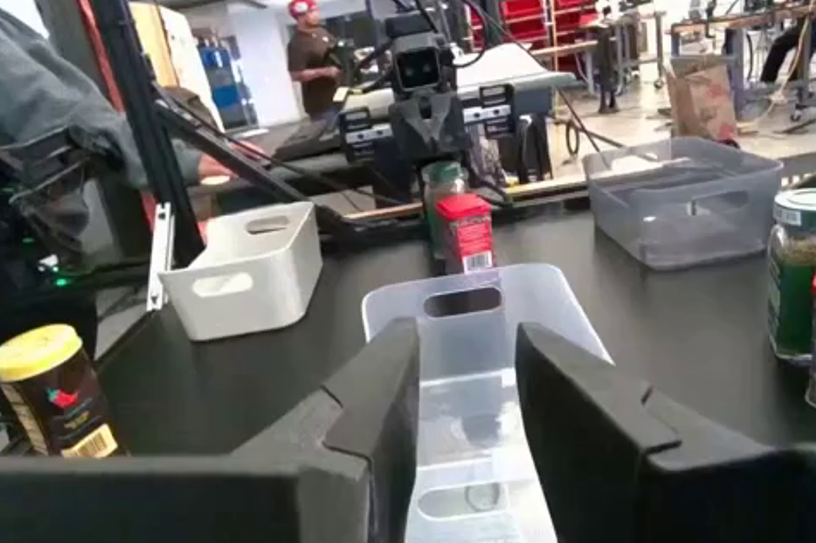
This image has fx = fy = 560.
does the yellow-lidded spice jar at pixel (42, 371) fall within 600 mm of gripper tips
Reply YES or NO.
YES.
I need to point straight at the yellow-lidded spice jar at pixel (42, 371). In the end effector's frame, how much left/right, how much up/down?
Left 241 mm, down 137 mm.
